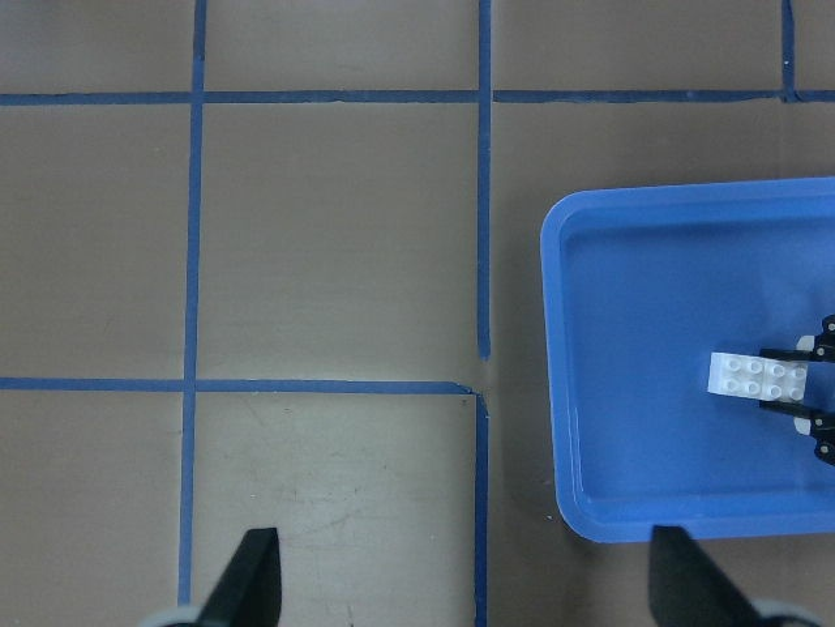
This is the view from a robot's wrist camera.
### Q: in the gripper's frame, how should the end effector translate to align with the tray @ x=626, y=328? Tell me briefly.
About 15 cm to the right and 1 cm up.

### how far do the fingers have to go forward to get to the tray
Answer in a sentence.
That'd be 33 cm.

